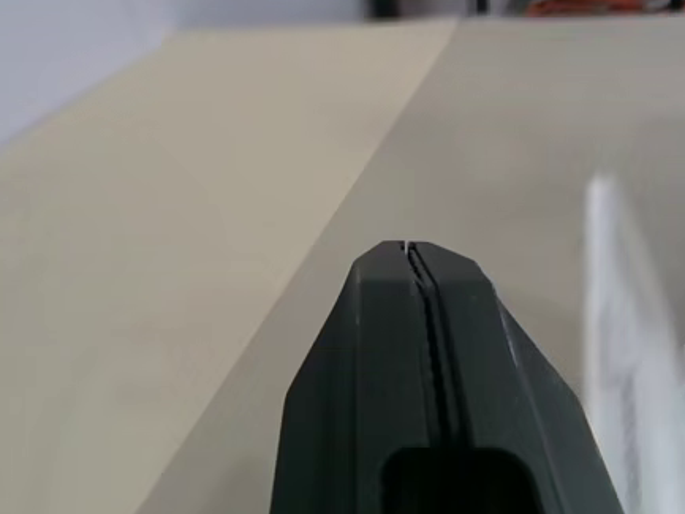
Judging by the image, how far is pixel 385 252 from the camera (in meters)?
0.09

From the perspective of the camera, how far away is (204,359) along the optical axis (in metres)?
0.32

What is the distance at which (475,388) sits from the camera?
0.06m

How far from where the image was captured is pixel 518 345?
0.228 ft

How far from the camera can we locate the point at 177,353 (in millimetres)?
332

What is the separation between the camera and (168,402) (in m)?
0.30

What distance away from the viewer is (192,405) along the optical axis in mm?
301

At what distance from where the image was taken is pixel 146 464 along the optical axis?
277 mm

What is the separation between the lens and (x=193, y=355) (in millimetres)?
329
